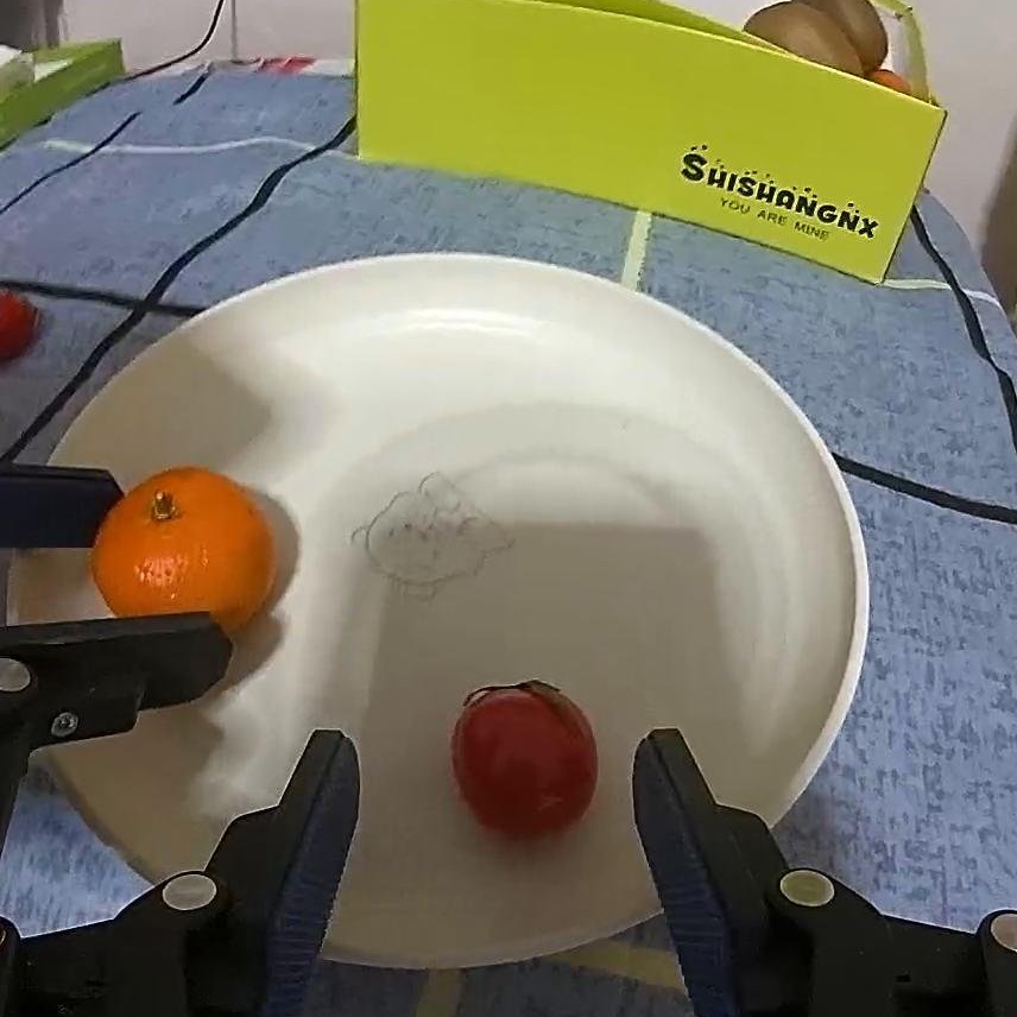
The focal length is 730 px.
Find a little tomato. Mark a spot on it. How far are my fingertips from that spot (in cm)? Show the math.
Where the fingertips would meet: pixel (496, 767), depth ≈ 12.9 cm
Little tomato: pixel (525, 762), depth ≈ 11.7 cm
Ahead = object depth − fingertip depth = 11.7 − 12.9 = -1.2 cm
Right of the fingertips ≈ 0.5 cm
Down from the fingertips ≈ -0.4 cm
Straight-line distance = √(ahead² + right² + down²) = √((-1.2)² + 0.5² + (-0.4)²) = 1.4 cm
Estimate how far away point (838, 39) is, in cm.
23.3
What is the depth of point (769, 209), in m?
0.284
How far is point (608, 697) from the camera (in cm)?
15.1
